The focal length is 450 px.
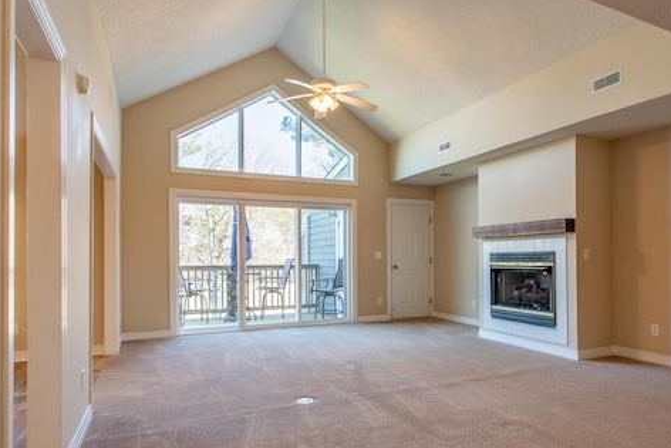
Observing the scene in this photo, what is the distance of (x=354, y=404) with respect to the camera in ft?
10.7

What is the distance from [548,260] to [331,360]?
8.77 ft

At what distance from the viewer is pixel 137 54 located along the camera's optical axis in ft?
15.9

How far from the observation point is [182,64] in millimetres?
5788

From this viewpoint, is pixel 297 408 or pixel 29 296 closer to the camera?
pixel 29 296

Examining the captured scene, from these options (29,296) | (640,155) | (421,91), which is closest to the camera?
(29,296)

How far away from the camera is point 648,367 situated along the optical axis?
4.12 m

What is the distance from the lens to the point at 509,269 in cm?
546

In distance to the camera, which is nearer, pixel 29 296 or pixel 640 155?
pixel 29 296

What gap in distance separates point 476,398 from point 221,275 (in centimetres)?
449

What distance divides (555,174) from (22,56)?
505cm

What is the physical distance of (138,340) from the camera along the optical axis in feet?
19.6

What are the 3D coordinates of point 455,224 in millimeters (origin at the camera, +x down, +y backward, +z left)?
(7, -7458, -2059)

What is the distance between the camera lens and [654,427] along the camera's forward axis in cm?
264

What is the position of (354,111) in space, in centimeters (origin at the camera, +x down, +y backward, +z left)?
(-185, -752, -34)

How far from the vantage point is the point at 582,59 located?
4234 mm

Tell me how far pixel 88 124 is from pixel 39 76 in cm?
93

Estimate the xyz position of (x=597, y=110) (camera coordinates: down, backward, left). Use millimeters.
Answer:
(-1062, -4064, -2461)

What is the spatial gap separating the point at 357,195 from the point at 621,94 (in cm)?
427

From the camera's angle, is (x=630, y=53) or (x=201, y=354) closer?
(x=630, y=53)

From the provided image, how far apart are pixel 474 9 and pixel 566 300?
3171 mm

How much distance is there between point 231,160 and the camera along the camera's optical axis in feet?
22.4

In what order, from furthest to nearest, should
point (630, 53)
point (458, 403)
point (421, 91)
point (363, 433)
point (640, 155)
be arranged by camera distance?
point (421, 91) → point (640, 155) → point (630, 53) → point (458, 403) → point (363, 433)
